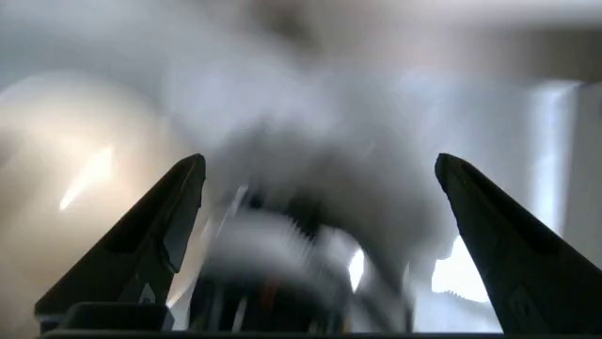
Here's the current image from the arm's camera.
Query: Could you estimate how far the surface at x=376, y=39 is from the camera? Roughly is fine. Tell me briefly.
Result: The depth is 522 mm.
Query: Can you tell how far the surface at x=501, y=148 is from the camera? Roughly is fine. Tell me briefly.
Result: It's 578 mm away.
Query: What's the camera's distance to the surface at x=540, y=202? Roughly is fine. Tell me briefly.
Result: About 573 mm from the camera.
